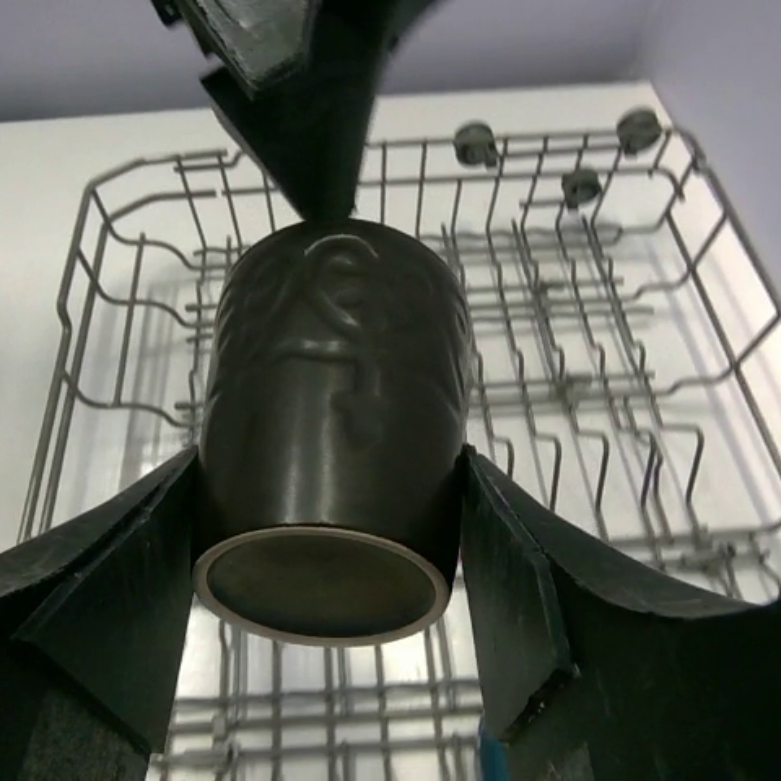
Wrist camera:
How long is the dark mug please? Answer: 10 cm
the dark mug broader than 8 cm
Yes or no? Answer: no
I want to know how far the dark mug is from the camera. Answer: 11 cm
